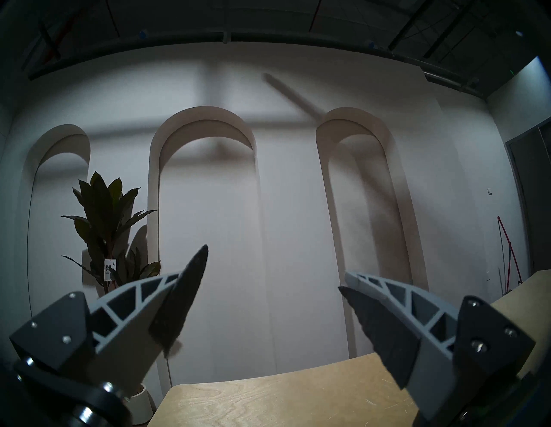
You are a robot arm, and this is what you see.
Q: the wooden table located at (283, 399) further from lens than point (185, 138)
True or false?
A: false
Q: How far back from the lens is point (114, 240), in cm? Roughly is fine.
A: about 117 cm
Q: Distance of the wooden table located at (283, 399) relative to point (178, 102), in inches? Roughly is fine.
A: about 76 in
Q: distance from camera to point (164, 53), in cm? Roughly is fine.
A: about 169 cm
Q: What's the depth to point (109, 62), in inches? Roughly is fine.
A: about 63 in
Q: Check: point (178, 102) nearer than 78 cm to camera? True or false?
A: false
